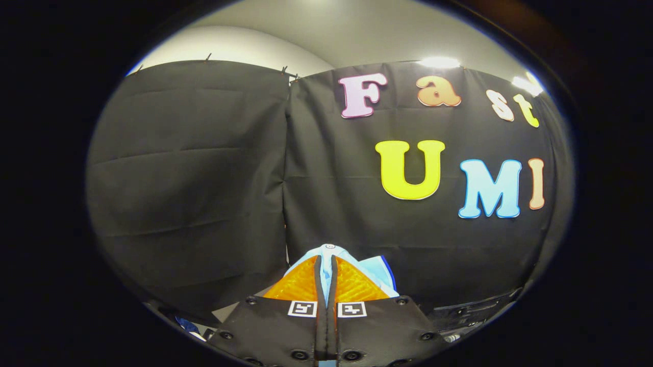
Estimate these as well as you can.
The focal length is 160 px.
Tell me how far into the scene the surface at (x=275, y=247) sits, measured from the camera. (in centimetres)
83
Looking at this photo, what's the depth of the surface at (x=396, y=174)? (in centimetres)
72
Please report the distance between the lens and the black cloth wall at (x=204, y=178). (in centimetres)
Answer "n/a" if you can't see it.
55
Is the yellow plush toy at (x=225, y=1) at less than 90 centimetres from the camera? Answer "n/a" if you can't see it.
n/a
